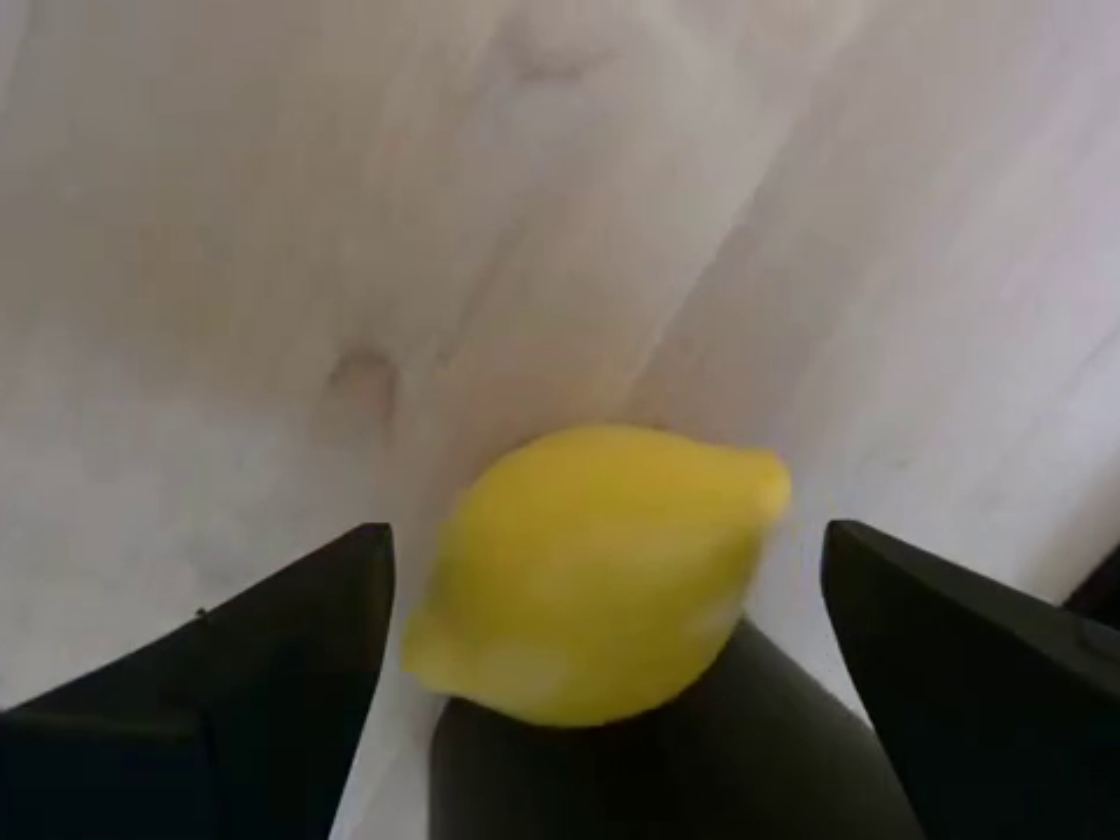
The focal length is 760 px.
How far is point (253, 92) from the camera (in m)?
0.09
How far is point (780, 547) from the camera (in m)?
0.16
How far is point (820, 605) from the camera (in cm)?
17.2
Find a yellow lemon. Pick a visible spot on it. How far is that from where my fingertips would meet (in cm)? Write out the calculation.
Where the fingertips would meet: pixel (607, 558), depth ≈ 10.9 cm
Yellow lemon: pixel (600, 549), depth ≈ 10.1 cm
Forward = object depth - fingertip depth = 10.1 - 10.9 = -0.8 cm
Right of the fingertips ≈ -0.2 cm
Down from the fingertips ≈ -0.2 cm
Total distance = √(forward² + right² + down²) = √((-0.8)² + (-0.2)² + (-0.2)²) = 0.8 cm
